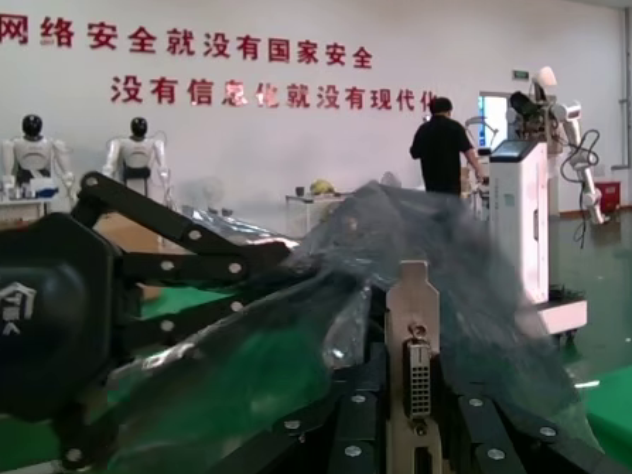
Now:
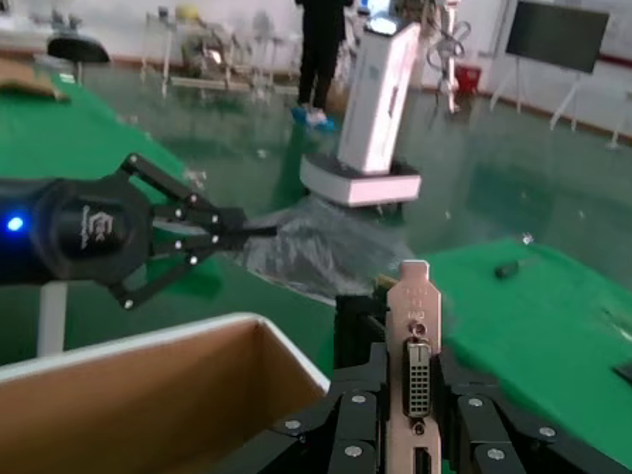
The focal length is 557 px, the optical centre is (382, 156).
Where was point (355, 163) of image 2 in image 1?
[511, 295]
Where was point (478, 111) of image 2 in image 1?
[628, 225]
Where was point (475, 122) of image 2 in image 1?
[628, 238]
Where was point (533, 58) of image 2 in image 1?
out of view
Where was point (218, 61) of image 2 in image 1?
[355, 226]
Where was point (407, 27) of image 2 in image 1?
[534, 147]
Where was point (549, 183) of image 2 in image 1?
out of view
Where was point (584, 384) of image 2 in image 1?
out of view
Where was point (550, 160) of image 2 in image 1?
out of view
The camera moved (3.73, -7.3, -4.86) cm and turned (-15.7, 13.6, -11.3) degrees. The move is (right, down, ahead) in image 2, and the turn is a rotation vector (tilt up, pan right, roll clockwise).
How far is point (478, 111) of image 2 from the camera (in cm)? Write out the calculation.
Same point in image 1: (628, 225)
Lens distortion: small
With the camera's turn undone = (628, 225) rotated by (15.7, -13.6, 11.3) degrees = (480, 103)
Shift in y = 103 − 111 = -8 px, too small to triangulate
Depth ≈ 768.1 cm
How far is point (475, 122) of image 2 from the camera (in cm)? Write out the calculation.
Same point in image 1: (628, 238)
Lens distortion: small
With the camera's turn undone = (628, 238) rotated by (15.7, -13.6, 11.3) degrees = (476, 115)
Shift in y = 115 − 122 = -7 px, too small to triangulate
Depth ≈ 686.9 cm
